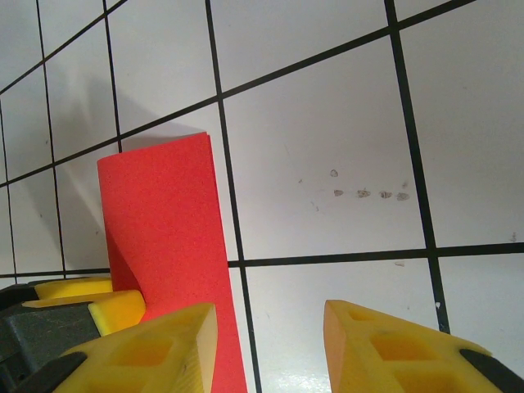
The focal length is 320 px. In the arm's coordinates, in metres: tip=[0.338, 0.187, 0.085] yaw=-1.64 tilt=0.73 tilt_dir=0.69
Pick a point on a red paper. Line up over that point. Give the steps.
Red paper: at (166, 249)
Where the gripper would land: (349, 275)
Offset right in the image: about -0.118 m
Offset up in the image: about 0.009 m
Image right, in the arm's axes = (cos(yaw), sin(yaw)) = (cos(-1.64), sin(-1.64)) = (-0.069, -0.998)
Image up, in the arm's axes = (-sin(yaw), cos(yaw)) = (0.998, -0.069)
Move = offset right * image right + offset up * image up = -0.118 * (-0.069, -0.998) + 0.009 * (0.998, -0.069) = (0.017, 0.117) m
New position = tip + move = (0.338, 0.187) + (0.017, 0.117) = (0.355, 0.304) m
Distance to move = sqrt(0.017^2 + 0.117^2) = 0.118 m
Lined up before the move (within 0.02 m)? 0.118 >= 0.02, so no
